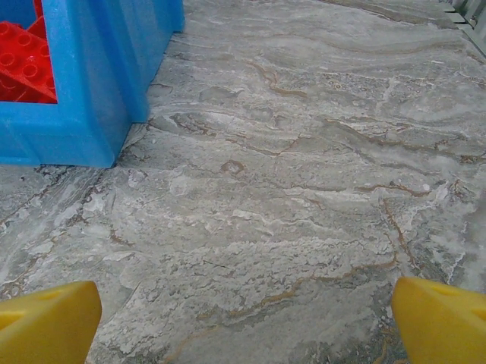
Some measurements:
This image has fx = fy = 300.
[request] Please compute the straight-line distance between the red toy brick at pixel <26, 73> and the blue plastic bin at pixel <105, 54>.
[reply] Roughly 5.6 centimeters
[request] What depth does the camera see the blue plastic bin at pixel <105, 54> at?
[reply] Roughly 16.5 centimeters
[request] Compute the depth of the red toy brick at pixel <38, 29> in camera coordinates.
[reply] Roughly 20.3 centimeters
